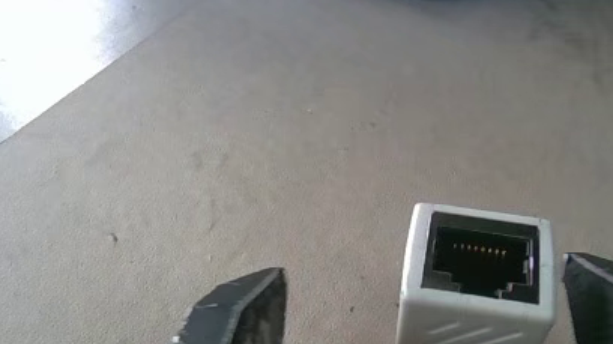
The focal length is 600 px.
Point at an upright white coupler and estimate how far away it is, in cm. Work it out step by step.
Pixel: (475, 310)
Endpoints: (399, 305), (551, 325)
Size in the image = √((551 − 399)² + (325 − 305)²) = 153 px
Real size ≈ 2.1 cm
Distance from the camera = focal length × real size / size in the image = 600 × 2.1 / 153 = 8.2 cm
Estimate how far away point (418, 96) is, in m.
0.156
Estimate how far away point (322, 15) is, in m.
0.179
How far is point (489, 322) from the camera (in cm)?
7.9
